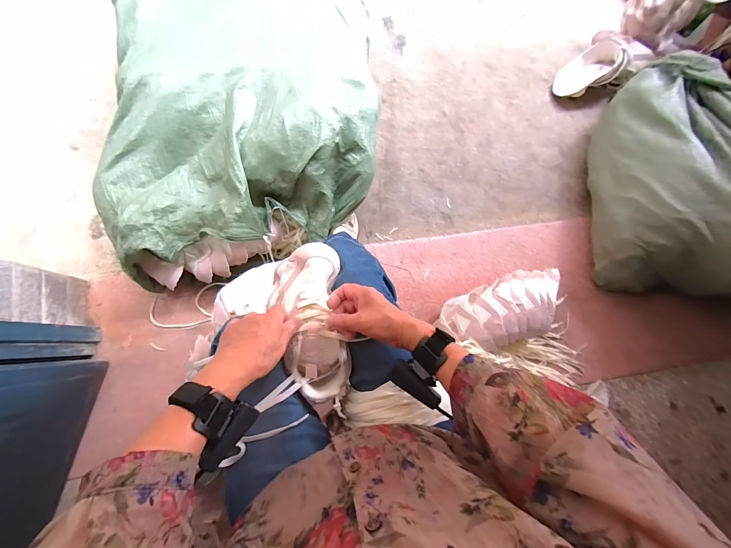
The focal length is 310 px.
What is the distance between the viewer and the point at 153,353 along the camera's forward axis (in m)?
0.83

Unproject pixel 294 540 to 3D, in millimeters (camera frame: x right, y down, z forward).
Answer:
(-65, 245, 285)

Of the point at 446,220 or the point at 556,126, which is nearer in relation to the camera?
the point at 446,220

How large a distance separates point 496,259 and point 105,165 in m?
1.08

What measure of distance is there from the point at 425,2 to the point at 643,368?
5.185ft

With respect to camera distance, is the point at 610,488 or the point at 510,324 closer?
the point at 610,488

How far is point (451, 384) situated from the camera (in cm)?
33.7

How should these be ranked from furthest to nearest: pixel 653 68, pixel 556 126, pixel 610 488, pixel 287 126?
pixel 556 126 → pixel 653 68 → pixel 287 126 → pixel 610 488

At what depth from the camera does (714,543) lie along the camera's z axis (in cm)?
19.7

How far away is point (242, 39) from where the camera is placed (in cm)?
80.7

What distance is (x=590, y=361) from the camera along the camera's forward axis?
942 mm

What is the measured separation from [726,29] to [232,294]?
1.79 meters

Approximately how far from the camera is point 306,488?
34.6 cm

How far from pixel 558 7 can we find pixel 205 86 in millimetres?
1524

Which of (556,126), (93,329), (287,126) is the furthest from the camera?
(556,126)

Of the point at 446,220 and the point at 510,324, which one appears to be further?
the point at 446,220

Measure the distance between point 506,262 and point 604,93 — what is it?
2.872 feet

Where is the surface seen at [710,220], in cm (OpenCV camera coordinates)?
(83.4, -13.0, 74.9)

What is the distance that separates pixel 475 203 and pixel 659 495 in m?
0.93

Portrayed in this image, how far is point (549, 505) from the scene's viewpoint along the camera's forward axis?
9.55 inches

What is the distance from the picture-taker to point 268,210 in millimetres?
767

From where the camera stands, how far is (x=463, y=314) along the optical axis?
79.8 centimetres

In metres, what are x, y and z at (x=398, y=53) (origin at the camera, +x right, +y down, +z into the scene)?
(0.132, -0.870, 1.222)
